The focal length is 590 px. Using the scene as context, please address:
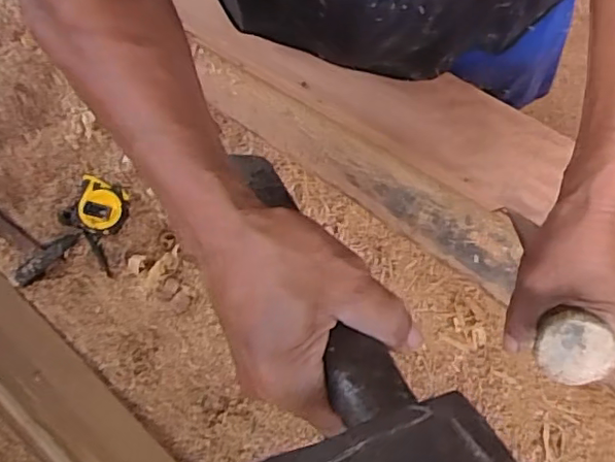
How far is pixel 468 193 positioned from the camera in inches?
23.34

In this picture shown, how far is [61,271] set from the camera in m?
0.814

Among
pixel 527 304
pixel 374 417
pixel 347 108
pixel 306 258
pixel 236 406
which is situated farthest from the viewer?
pixel 236 406

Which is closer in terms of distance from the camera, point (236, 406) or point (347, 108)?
point (347, 108)

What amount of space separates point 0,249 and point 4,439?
23.3 centimetres

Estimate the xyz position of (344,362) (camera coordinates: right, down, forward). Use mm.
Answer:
(19, 63, 290)

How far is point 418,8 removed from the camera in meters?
0.455

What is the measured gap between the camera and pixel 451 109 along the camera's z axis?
0.596 meters

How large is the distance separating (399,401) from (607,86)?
0.247 meters

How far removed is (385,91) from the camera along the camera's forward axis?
24.04 inches

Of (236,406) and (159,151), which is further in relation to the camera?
(236,406)

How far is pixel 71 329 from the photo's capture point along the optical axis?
2.588 ft

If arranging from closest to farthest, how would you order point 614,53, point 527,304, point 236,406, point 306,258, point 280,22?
point 306,258, point 614,53, point 527,304, point 280,22, point 236,406

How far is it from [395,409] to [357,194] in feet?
1.287

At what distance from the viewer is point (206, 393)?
774 mm

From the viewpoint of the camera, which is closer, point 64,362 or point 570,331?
point 570,331

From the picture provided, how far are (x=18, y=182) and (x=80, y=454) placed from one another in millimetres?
377

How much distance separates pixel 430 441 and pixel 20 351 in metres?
0.640

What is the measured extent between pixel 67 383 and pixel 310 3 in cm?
54.8

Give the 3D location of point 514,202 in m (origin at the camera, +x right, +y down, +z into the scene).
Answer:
(0.210, -0.029, 0.570)

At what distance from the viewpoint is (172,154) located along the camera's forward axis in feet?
1.025

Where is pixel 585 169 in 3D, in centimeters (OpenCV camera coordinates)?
(18.8, -4.1, 37.5)

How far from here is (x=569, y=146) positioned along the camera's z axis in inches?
21.93
